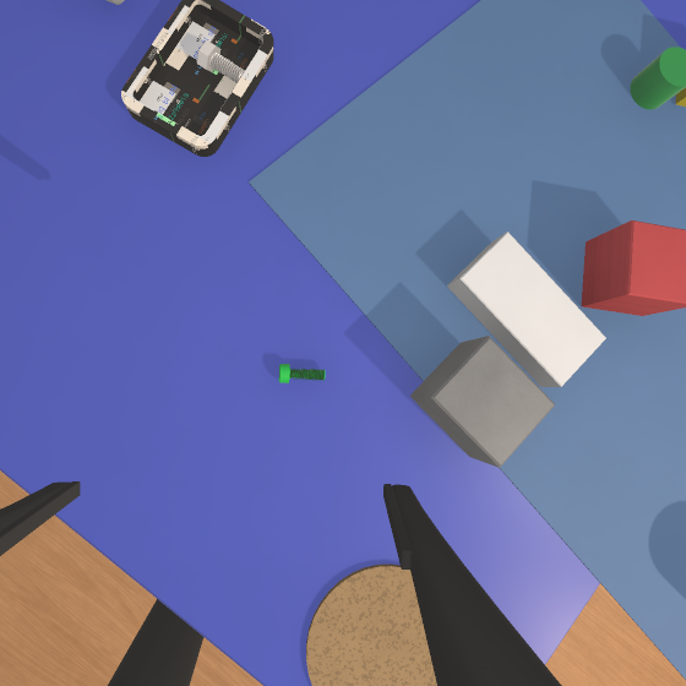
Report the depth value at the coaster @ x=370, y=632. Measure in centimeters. 30.7 cm
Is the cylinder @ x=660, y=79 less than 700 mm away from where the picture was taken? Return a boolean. true
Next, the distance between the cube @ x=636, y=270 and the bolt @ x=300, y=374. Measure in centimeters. 22.3 cm
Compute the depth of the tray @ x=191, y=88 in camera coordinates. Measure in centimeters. 32.4 cm
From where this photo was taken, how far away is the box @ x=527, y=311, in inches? 12.4 in
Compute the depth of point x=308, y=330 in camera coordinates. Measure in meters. 0.323 m
